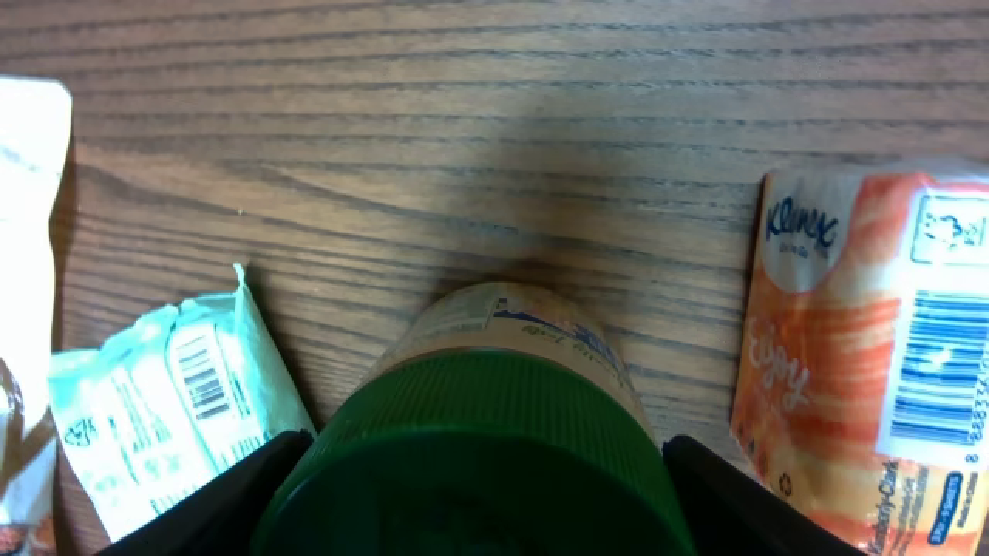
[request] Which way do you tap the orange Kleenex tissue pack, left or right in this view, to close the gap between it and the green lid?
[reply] left
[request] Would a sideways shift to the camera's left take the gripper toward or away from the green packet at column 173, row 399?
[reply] toward
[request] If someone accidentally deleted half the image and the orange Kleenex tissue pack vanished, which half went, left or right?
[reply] right
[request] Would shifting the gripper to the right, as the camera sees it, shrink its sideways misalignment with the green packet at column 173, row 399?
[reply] no
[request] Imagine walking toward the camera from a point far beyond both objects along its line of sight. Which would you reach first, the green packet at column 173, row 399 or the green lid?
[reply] the green packet
